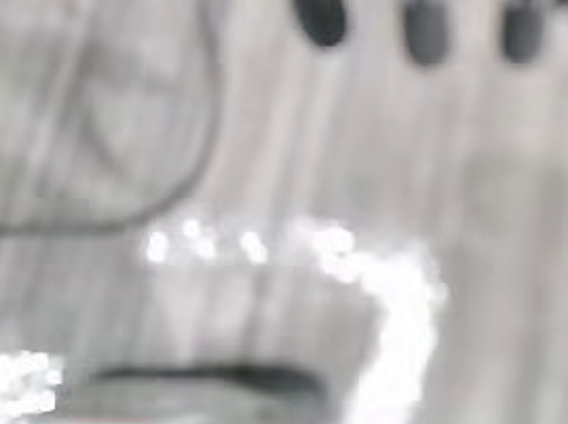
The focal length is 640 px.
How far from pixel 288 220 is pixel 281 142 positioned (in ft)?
0.242

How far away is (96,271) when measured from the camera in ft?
1.918

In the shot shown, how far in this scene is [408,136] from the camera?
637mm

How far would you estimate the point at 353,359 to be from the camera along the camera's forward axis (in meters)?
0.608

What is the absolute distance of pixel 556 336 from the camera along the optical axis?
25.33 inches

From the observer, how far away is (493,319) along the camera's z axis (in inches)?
24.94

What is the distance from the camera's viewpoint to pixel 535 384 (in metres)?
0.636

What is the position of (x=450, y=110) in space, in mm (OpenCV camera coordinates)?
(172, -107, 646)

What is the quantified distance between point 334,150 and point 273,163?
0.059m

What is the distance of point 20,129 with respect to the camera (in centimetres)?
59.0

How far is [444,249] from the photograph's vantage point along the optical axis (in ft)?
2.073

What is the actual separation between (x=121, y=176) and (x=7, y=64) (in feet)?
0.411

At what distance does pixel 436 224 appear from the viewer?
2.077 ft

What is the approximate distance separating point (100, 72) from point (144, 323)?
21.8 centimetres

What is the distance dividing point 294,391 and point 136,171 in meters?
0.236

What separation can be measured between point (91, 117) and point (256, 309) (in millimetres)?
215

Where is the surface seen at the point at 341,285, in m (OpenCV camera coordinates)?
(0.055, 0.069, 0.613)

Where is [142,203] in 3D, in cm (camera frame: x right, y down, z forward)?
(-11.5, -0.9, 59.6)
